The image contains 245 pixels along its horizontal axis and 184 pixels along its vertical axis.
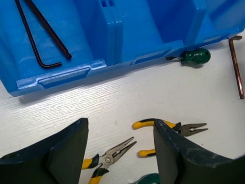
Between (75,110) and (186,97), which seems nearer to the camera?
(75,110)

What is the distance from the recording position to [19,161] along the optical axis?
6.5 centimetres

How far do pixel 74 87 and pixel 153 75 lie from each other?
15.6 centimetres

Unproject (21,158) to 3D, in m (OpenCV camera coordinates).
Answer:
(-0.038, 0.025, 0.069)

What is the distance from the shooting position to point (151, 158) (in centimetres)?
33.5

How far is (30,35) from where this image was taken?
12.46 inches

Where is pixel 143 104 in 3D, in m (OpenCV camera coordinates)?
(0.039, 0.024, 0.354)

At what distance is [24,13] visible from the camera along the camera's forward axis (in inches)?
12.82

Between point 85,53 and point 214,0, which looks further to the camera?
point 214,0

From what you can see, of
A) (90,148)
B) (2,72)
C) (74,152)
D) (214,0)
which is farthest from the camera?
(214,0)

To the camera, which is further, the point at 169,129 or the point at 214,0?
the point at 214,0

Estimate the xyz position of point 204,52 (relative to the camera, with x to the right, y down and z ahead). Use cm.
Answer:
(16.9, -8.1, 38.4)

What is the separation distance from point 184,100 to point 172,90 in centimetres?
3.5

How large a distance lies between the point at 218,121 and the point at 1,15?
457mm

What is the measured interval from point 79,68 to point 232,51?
0.377 meters

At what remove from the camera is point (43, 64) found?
1.031 ft

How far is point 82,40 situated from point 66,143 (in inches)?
10.95

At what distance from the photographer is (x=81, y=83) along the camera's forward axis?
329 millimetres

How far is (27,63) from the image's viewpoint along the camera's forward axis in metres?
0.309

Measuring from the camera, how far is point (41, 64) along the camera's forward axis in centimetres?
31.0

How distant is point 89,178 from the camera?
0.297 m

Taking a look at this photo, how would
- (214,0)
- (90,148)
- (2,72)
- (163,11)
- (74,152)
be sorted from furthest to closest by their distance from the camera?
1. (214,0)
2. (163,11)
3. (90,148)
4. (2,72)
5. (74,152)

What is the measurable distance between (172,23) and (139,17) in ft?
0.246
